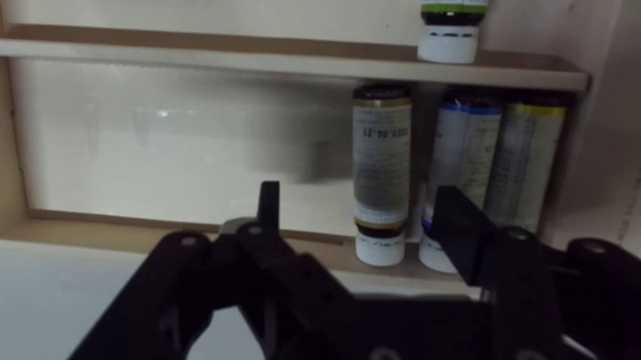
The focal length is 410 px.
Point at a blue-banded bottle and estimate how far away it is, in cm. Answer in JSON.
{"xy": [464, 143], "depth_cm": 16.5}
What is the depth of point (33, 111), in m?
0.196
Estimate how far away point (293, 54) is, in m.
0.167
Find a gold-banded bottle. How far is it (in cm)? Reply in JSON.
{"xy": [381, 163], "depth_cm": 17.1}
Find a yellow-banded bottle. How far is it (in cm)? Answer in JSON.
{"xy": [530, 158], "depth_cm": 16.4}
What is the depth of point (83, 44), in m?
0.172
